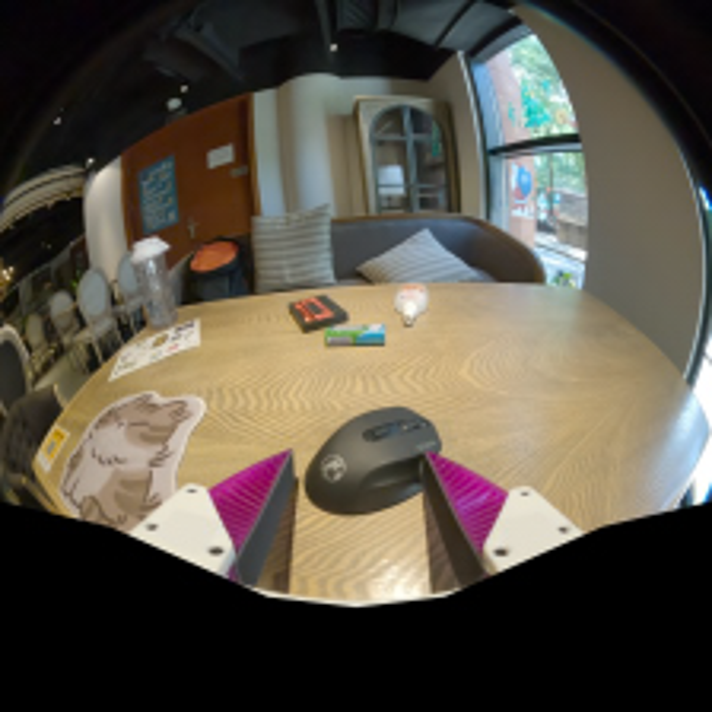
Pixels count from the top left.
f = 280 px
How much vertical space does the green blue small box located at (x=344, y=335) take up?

2.2 cm

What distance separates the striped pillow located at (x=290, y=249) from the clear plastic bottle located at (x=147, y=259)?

94.1 cm

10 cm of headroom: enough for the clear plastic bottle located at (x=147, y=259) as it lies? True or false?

false

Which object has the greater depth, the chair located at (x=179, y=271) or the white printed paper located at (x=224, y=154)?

the white printed paper

